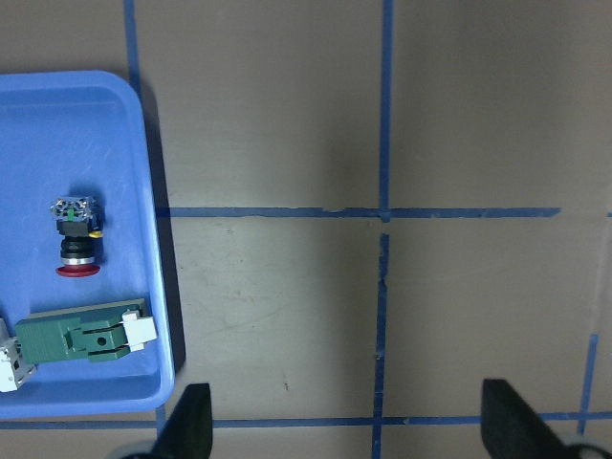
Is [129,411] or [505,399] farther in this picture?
[129,411]

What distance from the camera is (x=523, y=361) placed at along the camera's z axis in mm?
497

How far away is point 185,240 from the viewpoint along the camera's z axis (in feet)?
1.482

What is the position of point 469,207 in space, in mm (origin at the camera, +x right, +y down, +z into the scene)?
(166, -25, 458)

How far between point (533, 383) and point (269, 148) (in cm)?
39.5

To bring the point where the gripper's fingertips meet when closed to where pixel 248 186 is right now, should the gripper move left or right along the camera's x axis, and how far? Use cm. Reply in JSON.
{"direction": "left", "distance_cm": 7.3}

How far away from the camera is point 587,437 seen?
0.522 m

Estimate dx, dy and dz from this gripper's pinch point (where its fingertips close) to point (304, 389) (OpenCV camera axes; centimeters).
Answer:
(-1.7, 11.8, 33.2)

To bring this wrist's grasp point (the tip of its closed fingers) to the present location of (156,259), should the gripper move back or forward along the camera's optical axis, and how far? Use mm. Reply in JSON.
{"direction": "forward", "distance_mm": 263}

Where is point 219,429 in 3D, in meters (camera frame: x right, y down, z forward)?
(-0.100, 0.223, 0.498)

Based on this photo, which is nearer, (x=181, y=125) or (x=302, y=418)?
(x=181, y=125)

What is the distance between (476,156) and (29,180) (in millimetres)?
444

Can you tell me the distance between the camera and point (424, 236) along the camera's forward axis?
0.462 m

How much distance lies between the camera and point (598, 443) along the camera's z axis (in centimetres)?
52.4

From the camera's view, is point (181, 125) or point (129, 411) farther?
point (129, 411)

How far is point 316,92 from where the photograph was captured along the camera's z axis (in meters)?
0.428

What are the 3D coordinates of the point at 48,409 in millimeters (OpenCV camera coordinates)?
(-267, 183, 453)

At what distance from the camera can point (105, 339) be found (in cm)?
42.0

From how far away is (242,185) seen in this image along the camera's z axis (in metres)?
0.443

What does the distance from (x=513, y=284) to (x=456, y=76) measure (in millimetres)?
227

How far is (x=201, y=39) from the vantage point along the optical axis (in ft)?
1.356

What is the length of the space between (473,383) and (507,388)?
405mm

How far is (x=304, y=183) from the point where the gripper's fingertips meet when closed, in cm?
30.4

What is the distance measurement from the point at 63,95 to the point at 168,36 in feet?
0.358

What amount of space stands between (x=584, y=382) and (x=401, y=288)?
24.8cm

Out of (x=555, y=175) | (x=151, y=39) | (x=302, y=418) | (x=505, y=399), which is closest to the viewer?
(x=505, y=399)

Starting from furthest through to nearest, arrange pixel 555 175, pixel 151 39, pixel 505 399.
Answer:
1. pixel 555 175
2. pixel 151 39
3. pixel 505 399
